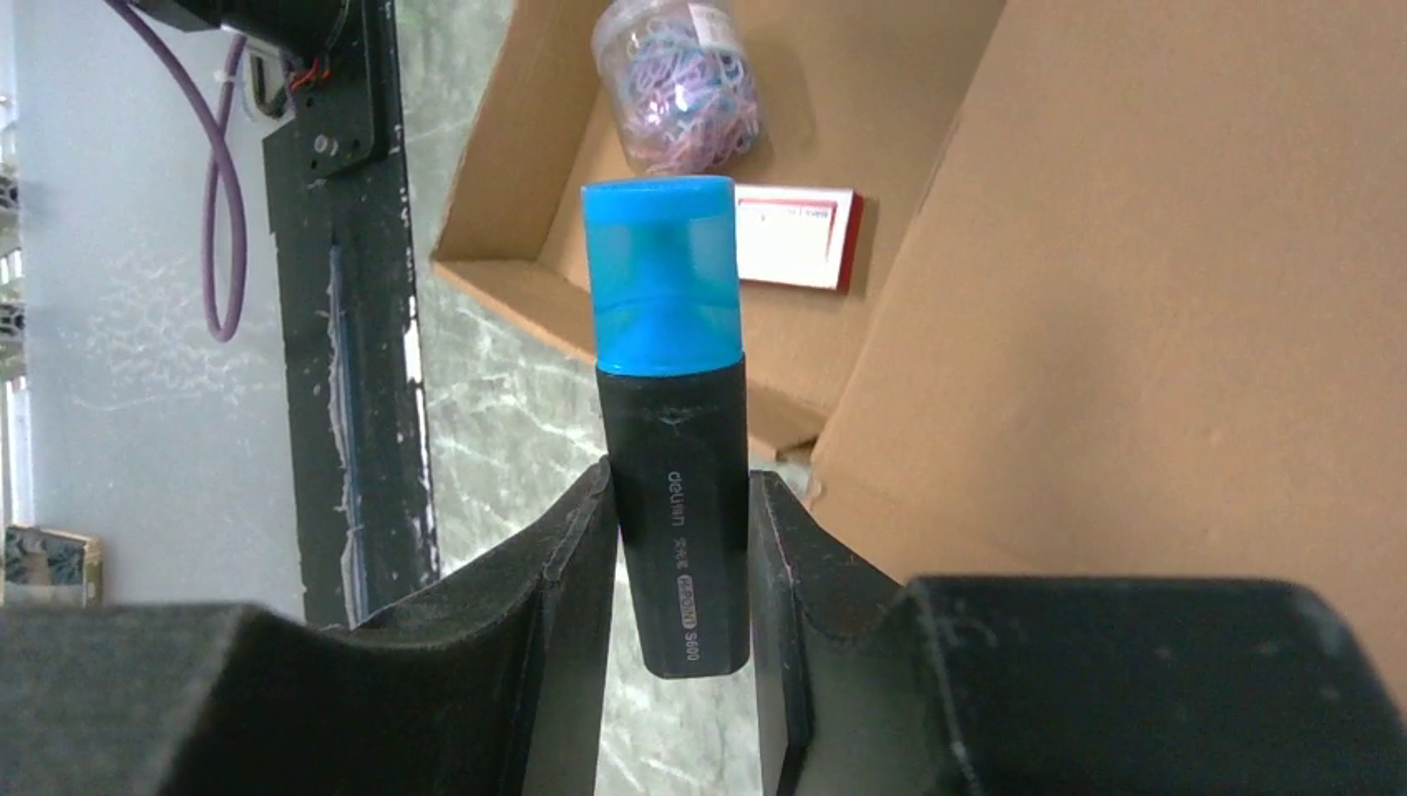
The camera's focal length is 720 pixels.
Reading the photo right to left like a line of Arabic text, do you come to the cardboard at column 1135, row 355 after or before the photo's centre?
Answer:
before
Someone facing the camera is told to glance toward the cardboard at column 1135, row 355. With 12 o'clock straight ahead, should they glance nearer 9 o'clock or 3 o'clock?
Answer:
9 o'clock
